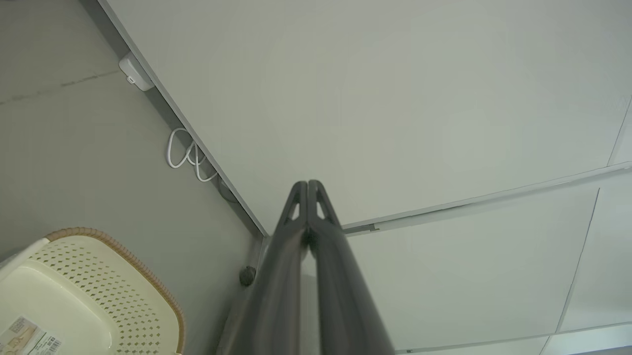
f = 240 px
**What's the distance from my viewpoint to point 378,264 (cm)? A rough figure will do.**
102cm

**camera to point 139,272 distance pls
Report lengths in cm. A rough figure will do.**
38cm

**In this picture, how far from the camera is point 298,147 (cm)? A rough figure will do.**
73cm

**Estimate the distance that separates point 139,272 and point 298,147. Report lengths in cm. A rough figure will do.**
48cm

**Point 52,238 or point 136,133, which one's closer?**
Point 52,238

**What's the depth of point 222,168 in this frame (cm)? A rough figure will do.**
78cm

